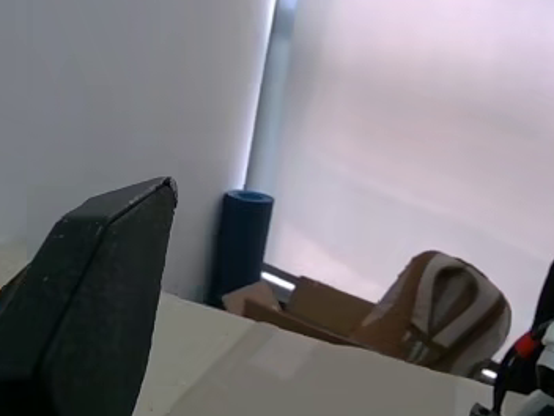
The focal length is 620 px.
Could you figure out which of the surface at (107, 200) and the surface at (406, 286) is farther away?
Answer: surface at (406, 286)
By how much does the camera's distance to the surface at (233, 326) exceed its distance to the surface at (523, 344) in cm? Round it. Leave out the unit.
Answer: 41
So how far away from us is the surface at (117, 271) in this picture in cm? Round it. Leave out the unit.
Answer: 8
